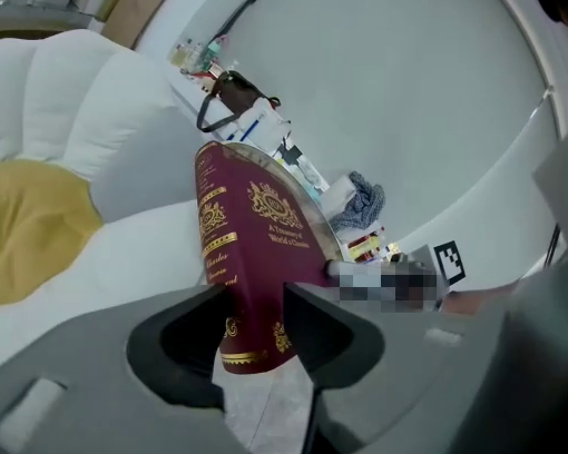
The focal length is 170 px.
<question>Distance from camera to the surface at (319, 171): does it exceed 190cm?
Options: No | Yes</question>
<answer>No</answer>
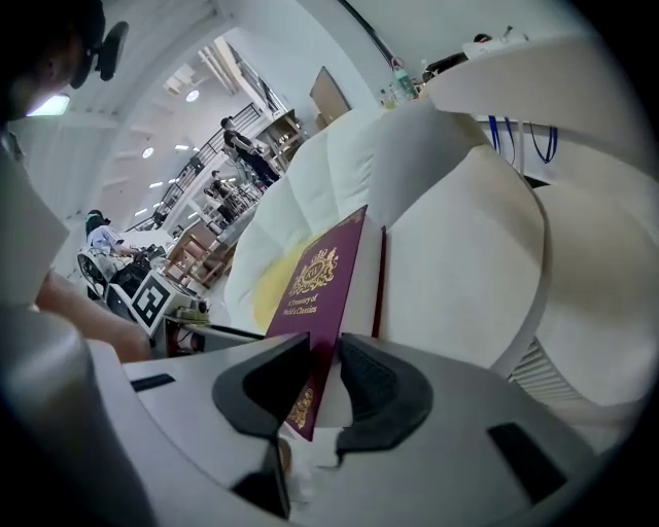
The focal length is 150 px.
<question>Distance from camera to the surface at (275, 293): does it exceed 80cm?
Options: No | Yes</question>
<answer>No</answer>
